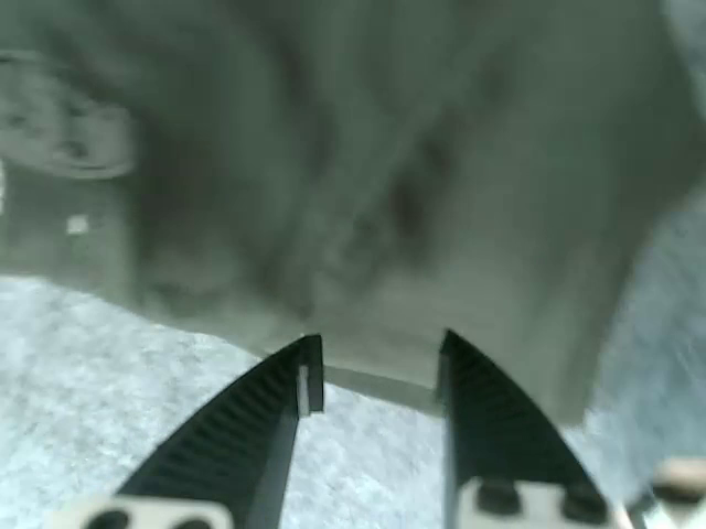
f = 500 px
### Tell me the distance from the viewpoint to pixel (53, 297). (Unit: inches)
Depth: 6.5 inches.

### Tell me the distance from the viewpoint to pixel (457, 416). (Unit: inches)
Depth: 3.9 inches.

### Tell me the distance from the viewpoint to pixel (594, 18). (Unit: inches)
Depth: 5.0 inches.

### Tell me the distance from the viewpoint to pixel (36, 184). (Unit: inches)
Depth: 5.6 inches.

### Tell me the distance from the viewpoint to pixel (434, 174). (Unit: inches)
Depth: 5.7 inches.

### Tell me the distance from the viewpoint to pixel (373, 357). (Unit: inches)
Depth: 6.5 inches.

